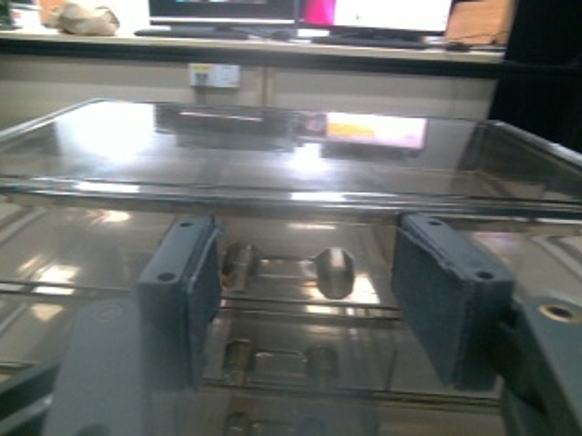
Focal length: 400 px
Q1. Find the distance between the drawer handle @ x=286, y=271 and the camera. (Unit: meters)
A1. Approximately 0.097 m

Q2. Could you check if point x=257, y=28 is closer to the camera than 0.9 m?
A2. No

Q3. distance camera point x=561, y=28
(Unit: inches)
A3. Approximately 43.6 in

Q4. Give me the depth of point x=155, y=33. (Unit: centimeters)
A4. Approximately 150.0 cm

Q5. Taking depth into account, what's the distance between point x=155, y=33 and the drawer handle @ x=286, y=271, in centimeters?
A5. Approximately 166.6 cm

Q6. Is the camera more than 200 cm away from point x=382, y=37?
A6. No

